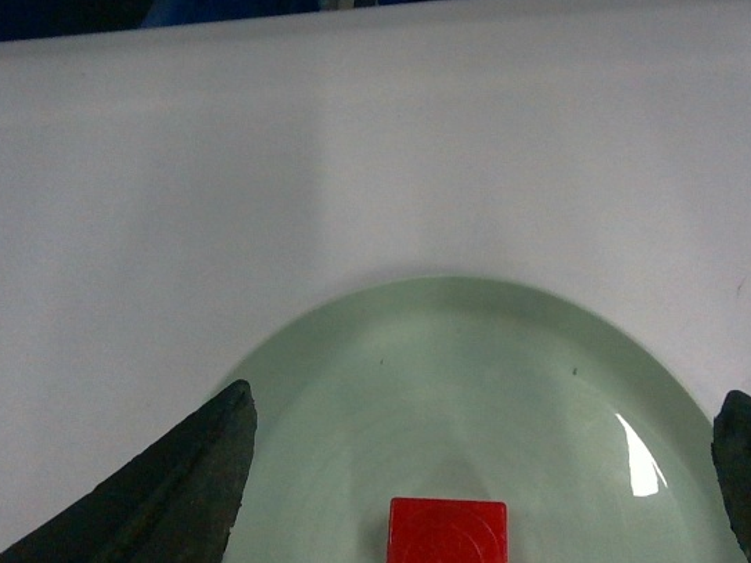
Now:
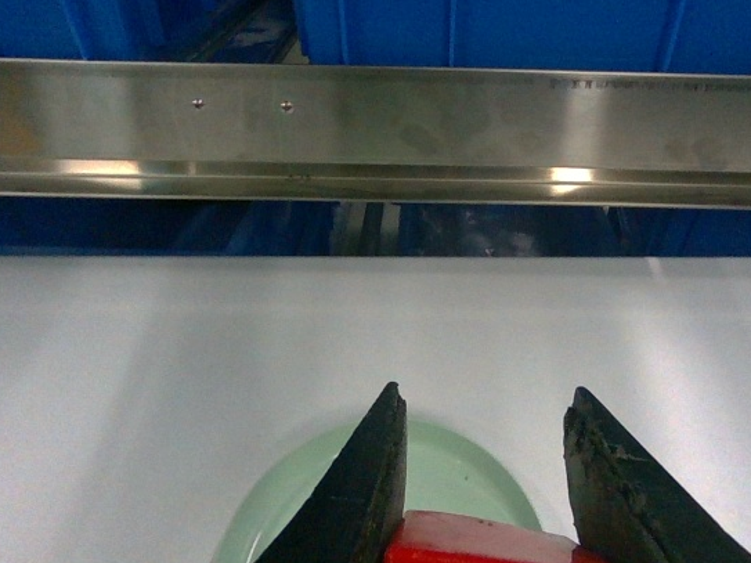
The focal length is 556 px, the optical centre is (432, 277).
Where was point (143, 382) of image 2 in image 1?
[14, 227]
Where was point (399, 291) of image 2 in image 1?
[401, 55]
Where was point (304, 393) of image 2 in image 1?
[265, 222]
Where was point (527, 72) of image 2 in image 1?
out of view
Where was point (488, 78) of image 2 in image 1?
out of view
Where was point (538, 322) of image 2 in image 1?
[629, 84]
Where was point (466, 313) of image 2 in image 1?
[512, 79]
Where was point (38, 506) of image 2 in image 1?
out of view
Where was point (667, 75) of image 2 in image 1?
out of view
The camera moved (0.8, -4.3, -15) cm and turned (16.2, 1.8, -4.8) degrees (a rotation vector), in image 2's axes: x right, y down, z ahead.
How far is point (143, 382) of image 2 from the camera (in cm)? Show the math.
Match in image 1: (14, 227)
Lens distortion: small
With the camera's turn undone = (14, 227) rotated by (-16.2, -1.8, 4.8) degrees = (-17, 349)
Parallax in x = -17 - 143 = -160 px
Pixels from centre = -17 - 432 = -449 px
Depth = (focal length * move right - pixels from centre * move ahead) / parallax = (556 * 0.8 - (-449) * (-15)) / (-160) = (444.8 - 6735) / (-160) = -6290.2 / (-160) = 39.3 cm
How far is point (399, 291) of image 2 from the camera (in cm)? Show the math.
Match in image 1: (401, 55)
Lens distortion: small
With the camera's turn undone = (401, 55) rotated by (-16.2, -1.8, 4.8) degrees = (397, 220)
Parallax in y = 220 - 291 = -71 px
Pixels from centre = 220 - 277 = -57 px
Depth = (focal length * move down - pixels from centre * move ahead) / parallax = (556 * (-4.3) - (-57) * (-15)) / (-71) = (-2390.8 - 855) / (-71) = -3245.8 / (-71) = 45.7 cm
